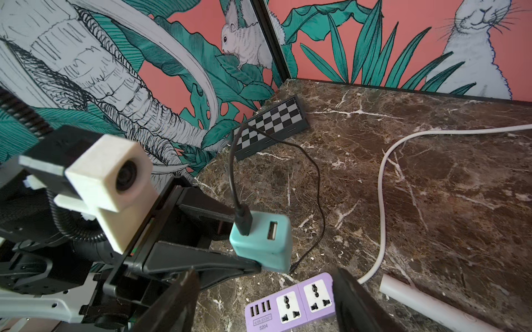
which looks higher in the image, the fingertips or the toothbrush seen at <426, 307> The fingertips are higher in the image.
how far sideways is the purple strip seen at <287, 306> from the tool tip It's 3.7 cm right.
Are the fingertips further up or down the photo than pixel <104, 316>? In the photo, the fingertips appear further up.
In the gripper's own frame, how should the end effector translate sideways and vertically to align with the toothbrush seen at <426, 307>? Shift 20.5 cm right and 16.1 cm down.
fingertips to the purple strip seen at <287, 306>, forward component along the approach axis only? Around 11.1 cm forward.
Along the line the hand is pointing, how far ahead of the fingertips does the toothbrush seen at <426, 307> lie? That'd be 7.7 cm.
